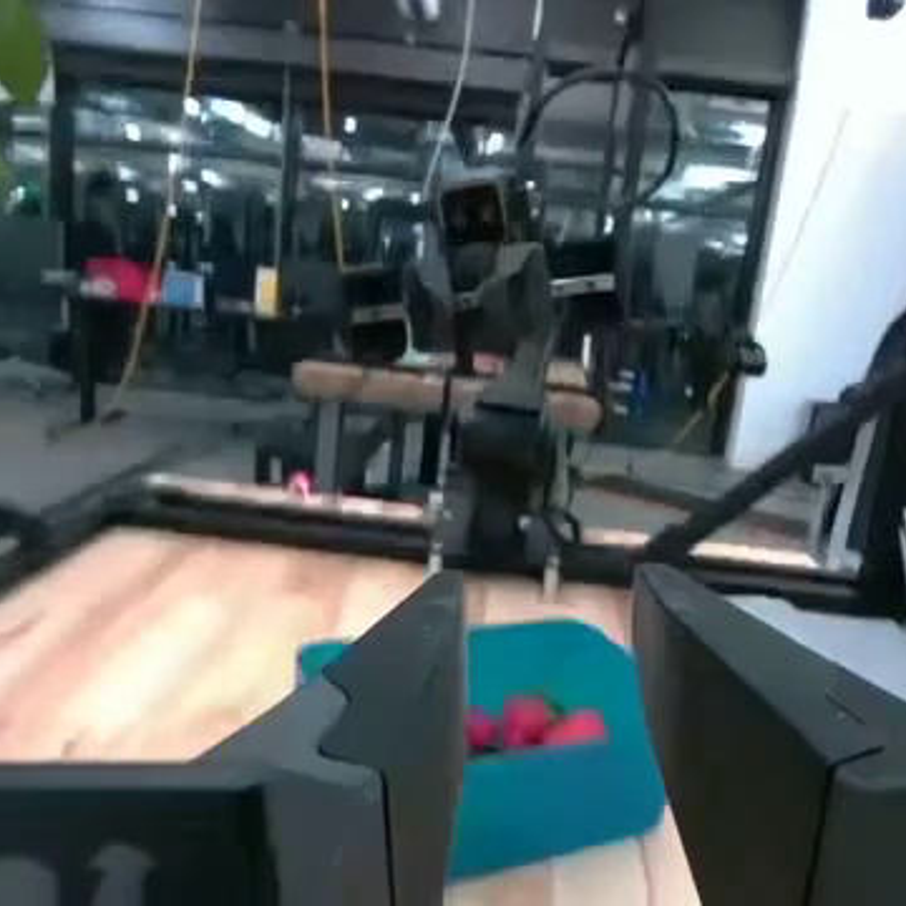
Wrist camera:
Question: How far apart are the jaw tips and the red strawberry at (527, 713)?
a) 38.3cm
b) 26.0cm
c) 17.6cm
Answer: a)

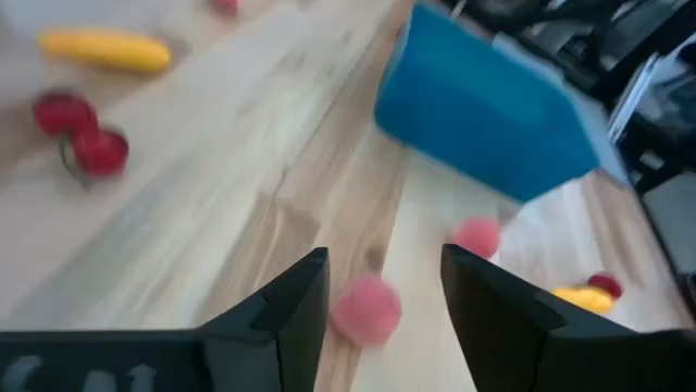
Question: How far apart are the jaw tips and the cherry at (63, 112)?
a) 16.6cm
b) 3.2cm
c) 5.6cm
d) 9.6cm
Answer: a)

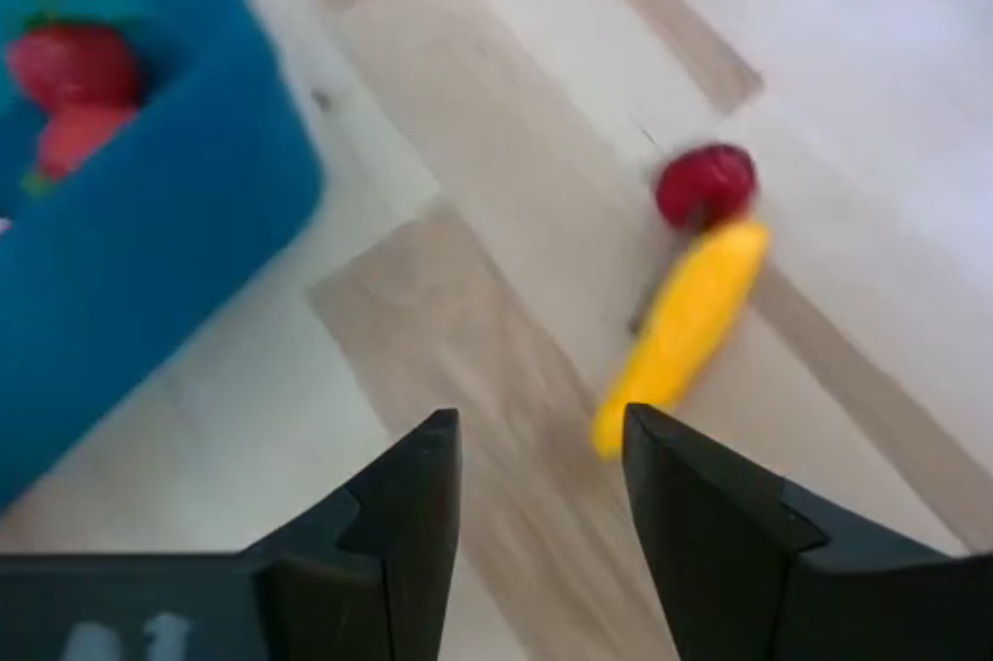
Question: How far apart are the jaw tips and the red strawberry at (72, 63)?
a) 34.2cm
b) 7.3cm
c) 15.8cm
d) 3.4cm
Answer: c)

